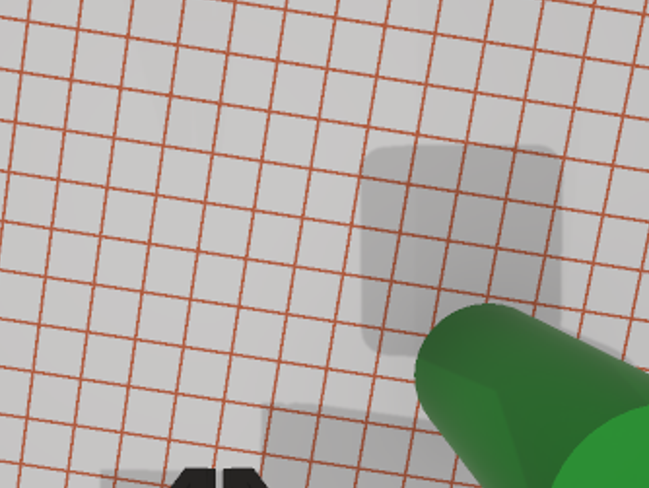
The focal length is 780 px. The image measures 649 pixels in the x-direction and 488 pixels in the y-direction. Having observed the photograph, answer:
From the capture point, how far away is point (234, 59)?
5.97 inches

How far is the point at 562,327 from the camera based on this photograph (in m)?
0.16

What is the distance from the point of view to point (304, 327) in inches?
6.21

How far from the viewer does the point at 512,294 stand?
162 mm

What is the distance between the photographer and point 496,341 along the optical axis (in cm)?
13.4

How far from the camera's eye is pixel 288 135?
0.15 meters

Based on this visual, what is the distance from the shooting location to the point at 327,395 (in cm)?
15.9
